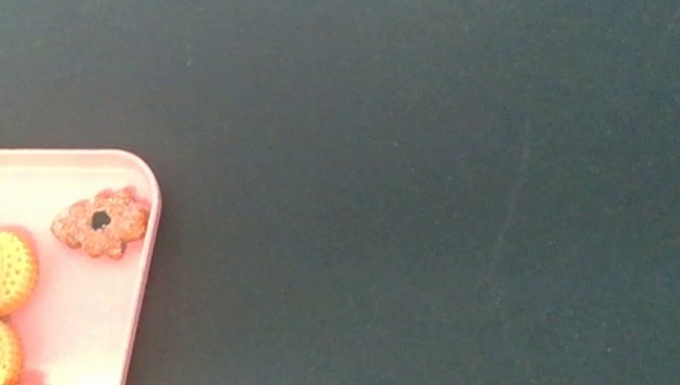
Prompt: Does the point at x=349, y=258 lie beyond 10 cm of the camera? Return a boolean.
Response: true

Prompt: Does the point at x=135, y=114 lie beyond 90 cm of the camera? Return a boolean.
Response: false

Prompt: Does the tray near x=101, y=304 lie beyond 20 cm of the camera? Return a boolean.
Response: true

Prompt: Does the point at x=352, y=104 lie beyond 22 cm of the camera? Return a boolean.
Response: true

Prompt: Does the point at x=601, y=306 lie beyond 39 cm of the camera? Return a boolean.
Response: false

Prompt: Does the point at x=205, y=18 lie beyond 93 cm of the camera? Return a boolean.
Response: false

